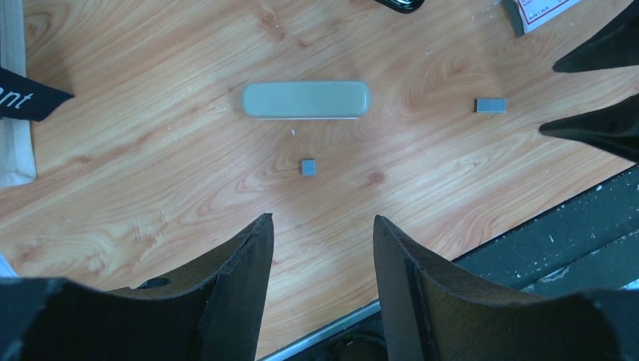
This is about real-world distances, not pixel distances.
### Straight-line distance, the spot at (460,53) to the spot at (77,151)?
Best guess: 36.5 centimeters.

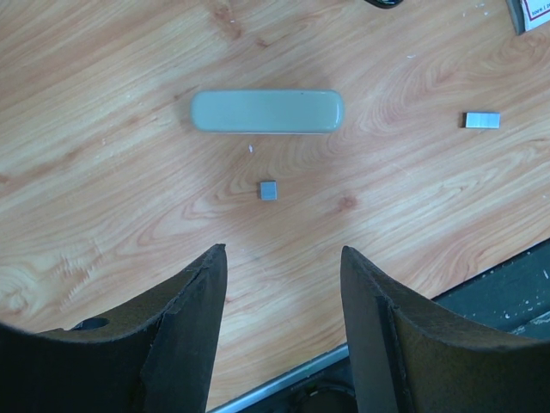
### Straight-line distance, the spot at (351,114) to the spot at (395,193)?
Best guess: 7.6 centimeters.

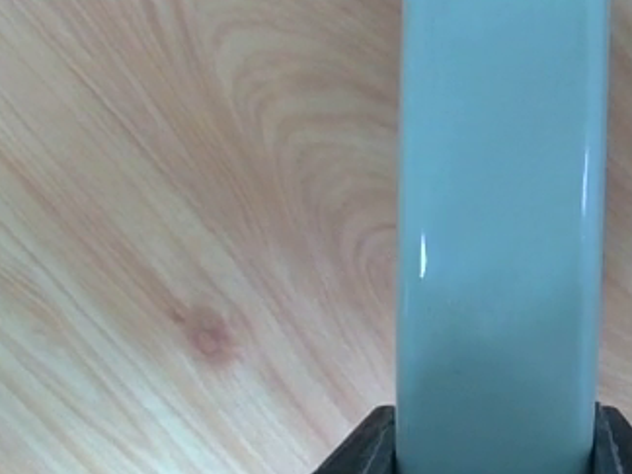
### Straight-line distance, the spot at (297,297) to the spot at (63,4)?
Best guess: 8.0 centimeters.

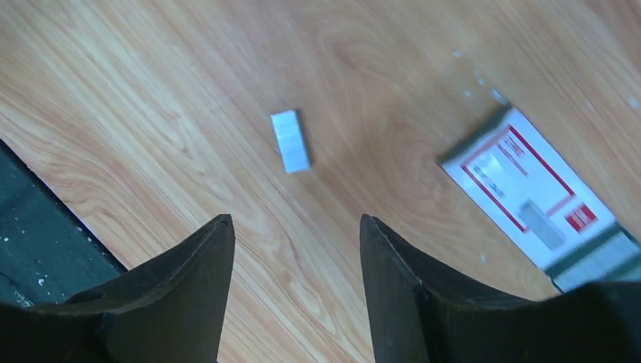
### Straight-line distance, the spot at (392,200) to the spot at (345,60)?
Best guess: 7.1 centimeters.

